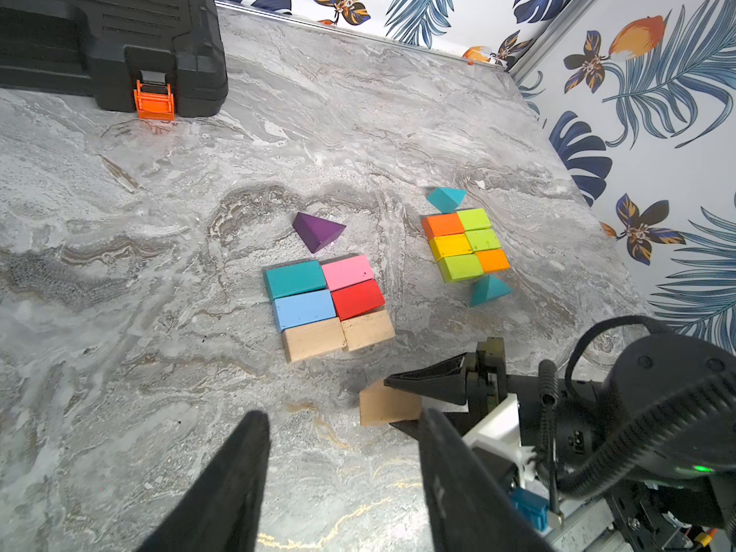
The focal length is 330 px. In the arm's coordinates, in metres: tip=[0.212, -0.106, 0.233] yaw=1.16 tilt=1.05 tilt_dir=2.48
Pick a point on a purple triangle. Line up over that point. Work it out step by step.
Purple triangle: pixel (320, 230)
Where the gripper would land: (242, 443)
Gap right in the picture ≈ 0.056 m
Gap up in the picture ≈ 0.202 m
Picture right, in the arm's axes = (cos(yaw), sin(yaw)) = (cos(1.16), sin(1.16)) = (0.399, 0.917)
Picture up, in the arm's axes = (-sin(yaw), cos(yaw)) = (-0.917, 0.399)
Move = gap right × picture right + gap up × picture up = 0.056 × (0.399, 0.917) + 0.202 × (-0.917, 0.399) = (-0.163, 0.132) m
New position = tip + move = (0.212, -0.106) + (-0.163, 0.132) = (0.049, 0.026) m
Length of the move = √((-0.163)² + 0.132²) = 0.210 m
Lined up to begin with (within 0.02 m)? 0.210 ≥ 0.02, so no
